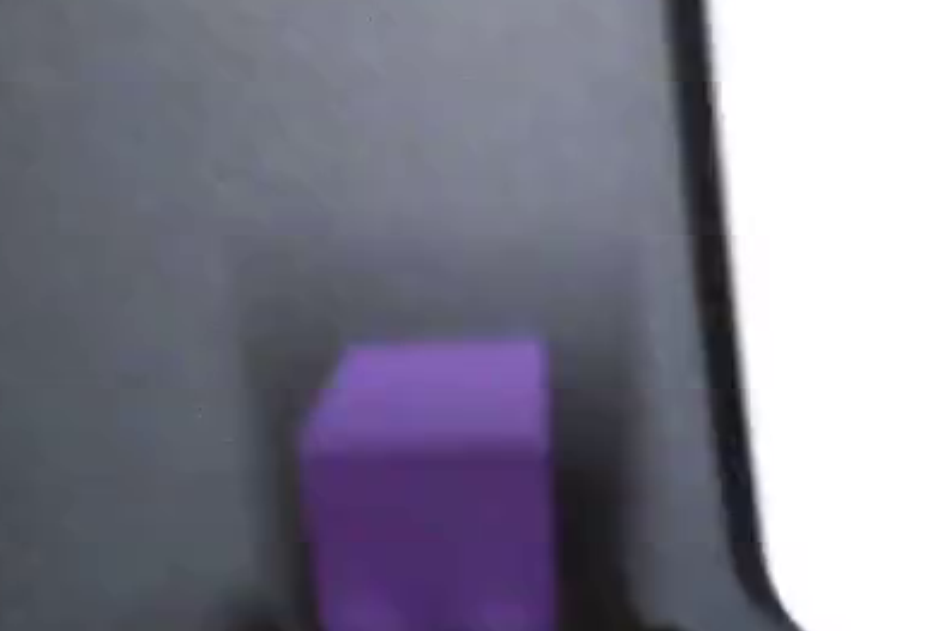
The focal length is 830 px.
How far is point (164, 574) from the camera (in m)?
0.120
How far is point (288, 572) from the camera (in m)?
0.121
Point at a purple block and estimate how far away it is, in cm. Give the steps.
Location: (425, 449)
Endpoints: (306, 501), (551, 492)
Size in the image = √((551 - 306)² + (501 - 492)²) = 245 px
Physical size ≈ 2.3 cm
Distance = focal length · physical size / size in the image = 830 · 2.3 / 245 = 7.8 cm
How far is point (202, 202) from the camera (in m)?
0.103
